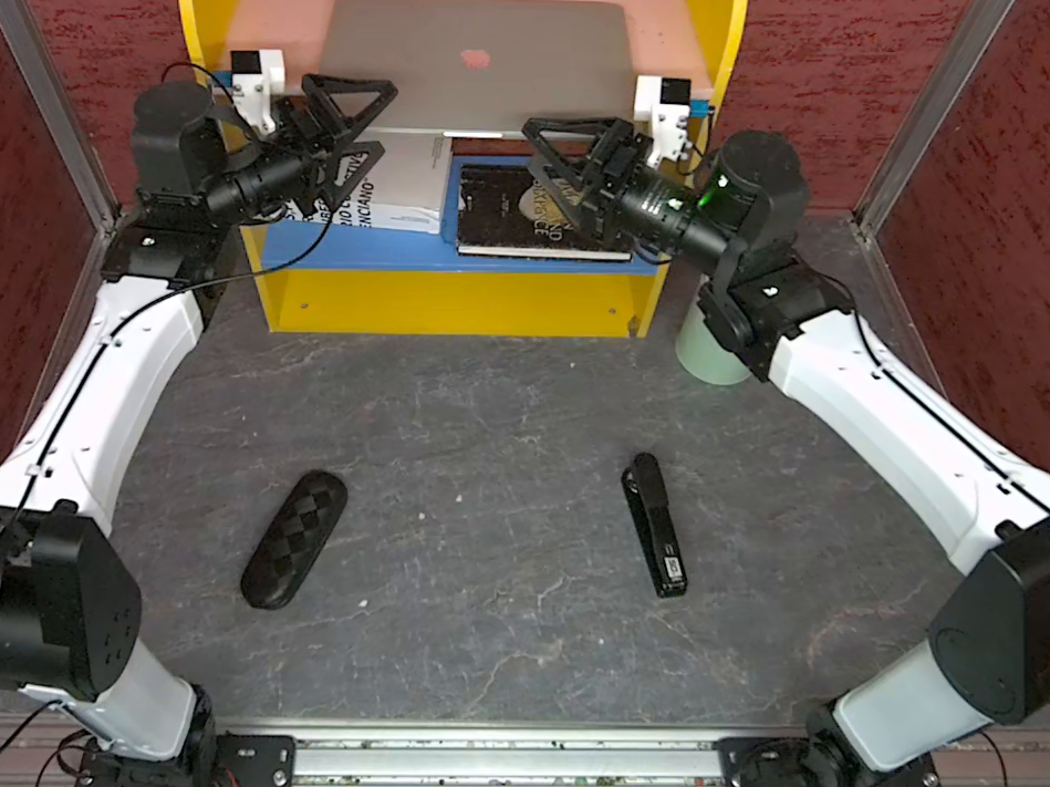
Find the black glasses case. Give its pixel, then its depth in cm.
(292, 544), 86.8 cm
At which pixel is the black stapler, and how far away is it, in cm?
(651, 504), 89.8 cm
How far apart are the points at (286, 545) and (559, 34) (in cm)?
61.2
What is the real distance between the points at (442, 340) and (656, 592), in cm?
41.1
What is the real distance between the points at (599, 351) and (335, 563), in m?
0.435
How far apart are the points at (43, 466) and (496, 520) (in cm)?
57.1
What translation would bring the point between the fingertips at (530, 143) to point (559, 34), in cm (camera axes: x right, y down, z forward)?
4.0, -13.0, 11.1
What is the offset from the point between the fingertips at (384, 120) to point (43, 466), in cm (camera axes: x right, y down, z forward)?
-17.4, 25.4, -26.5
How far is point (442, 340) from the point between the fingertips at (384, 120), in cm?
42.6
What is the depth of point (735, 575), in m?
0.886
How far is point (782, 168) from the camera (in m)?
0.564
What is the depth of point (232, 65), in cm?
69.7
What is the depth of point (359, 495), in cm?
94.1
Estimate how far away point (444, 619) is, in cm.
85.5
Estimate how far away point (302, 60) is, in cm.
80.7
